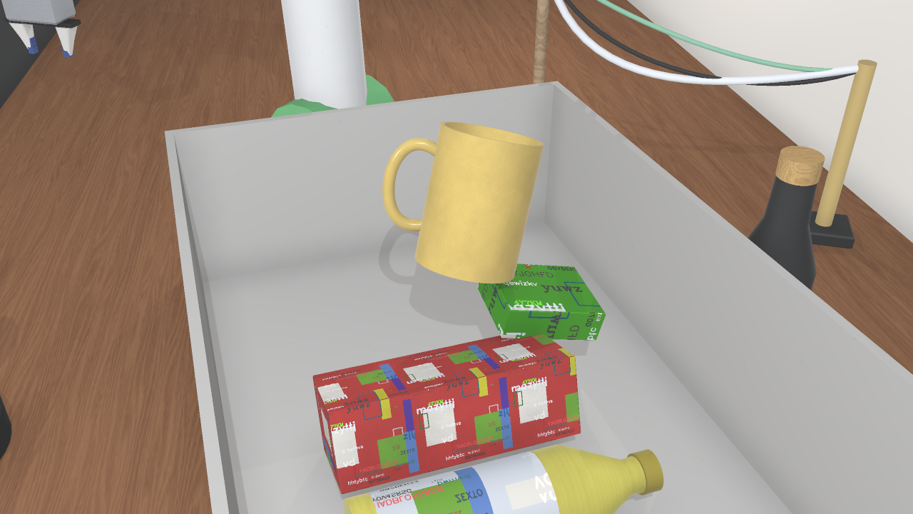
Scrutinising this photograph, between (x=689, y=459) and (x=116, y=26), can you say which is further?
(x=116, y=26)

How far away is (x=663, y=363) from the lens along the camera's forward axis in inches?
29.97

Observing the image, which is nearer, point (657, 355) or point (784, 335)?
point (784, 335)

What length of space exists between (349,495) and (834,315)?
0.365m

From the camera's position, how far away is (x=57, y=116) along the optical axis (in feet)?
4.036

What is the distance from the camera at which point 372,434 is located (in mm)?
598

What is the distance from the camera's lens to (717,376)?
2.236 ft

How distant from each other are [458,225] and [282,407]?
222mm

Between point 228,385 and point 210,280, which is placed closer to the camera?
point 228,385

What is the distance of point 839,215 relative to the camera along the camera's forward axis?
963mm

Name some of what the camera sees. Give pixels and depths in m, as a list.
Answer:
- bottle (523, 485): 0.553 m
- box (445, 407): 0.612 m

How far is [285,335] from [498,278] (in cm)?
23.9

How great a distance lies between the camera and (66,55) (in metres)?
1.148

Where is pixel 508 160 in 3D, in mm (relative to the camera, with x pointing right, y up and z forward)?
(40, 73, 635)

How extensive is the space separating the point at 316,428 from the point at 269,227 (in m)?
0.253

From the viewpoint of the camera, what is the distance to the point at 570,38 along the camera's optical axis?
5.028ft

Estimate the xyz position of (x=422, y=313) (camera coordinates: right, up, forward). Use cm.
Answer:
(-3.3, -5.5, 82.5)

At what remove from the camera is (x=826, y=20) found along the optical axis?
1.089 m
